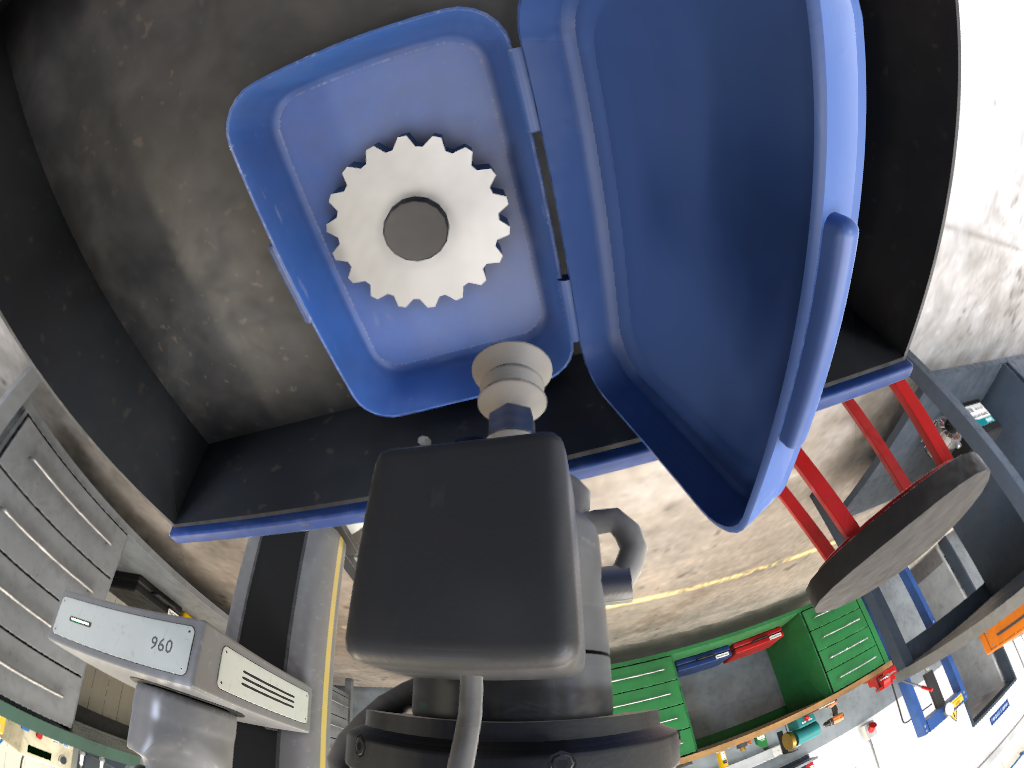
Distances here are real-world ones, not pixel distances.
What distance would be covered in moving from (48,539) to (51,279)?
110.4cm

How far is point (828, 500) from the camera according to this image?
46.3 cm

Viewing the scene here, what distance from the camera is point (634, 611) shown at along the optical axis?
1.98 metres

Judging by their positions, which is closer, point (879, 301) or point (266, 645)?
point (879, 301)

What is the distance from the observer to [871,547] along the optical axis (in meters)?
0.36

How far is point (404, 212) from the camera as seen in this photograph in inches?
8.10

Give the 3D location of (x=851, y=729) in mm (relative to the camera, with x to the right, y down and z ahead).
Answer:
(2718, 2766, 1948)

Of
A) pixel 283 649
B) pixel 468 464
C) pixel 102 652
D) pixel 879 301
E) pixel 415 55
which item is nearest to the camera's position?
pixel 468 464

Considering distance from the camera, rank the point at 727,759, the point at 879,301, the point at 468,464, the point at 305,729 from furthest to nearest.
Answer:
the point at 727,759, the point at 305,729, the point at 879,301, the point at 468,464

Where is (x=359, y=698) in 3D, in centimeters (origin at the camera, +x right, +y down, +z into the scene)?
(-116.7, 240.6, 261.0)

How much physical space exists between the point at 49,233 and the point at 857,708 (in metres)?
4.60

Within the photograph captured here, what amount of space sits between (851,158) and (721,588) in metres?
2.48

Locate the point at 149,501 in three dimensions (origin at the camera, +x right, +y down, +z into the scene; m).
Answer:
(-0.270, 0.087, 0.240)

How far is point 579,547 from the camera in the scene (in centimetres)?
8.1

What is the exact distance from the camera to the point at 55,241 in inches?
6.79

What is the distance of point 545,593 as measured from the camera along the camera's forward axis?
49 mm

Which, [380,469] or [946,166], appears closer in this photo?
[380,469]

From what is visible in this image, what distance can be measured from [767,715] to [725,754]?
48.9cm

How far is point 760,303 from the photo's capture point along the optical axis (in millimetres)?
131

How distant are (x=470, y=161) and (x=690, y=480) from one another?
0.19m

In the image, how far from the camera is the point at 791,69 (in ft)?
0.25

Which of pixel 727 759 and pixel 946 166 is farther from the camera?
pixel 727 759

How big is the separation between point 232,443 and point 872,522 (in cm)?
67.5
